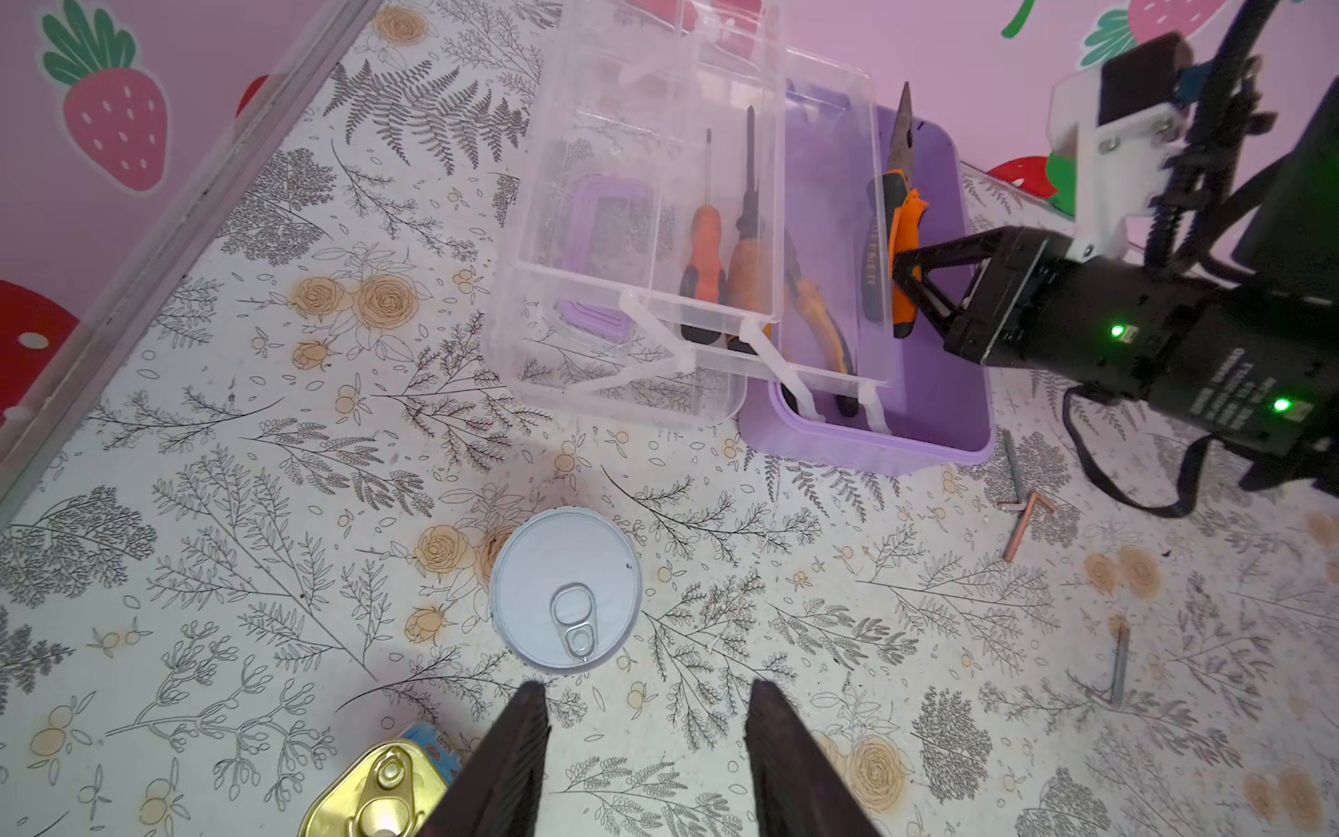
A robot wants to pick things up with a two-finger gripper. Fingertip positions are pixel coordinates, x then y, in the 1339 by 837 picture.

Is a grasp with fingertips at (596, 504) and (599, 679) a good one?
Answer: Yes

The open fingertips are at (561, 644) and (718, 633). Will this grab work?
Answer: No

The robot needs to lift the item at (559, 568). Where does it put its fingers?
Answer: [[533, 511], [600, 672]]

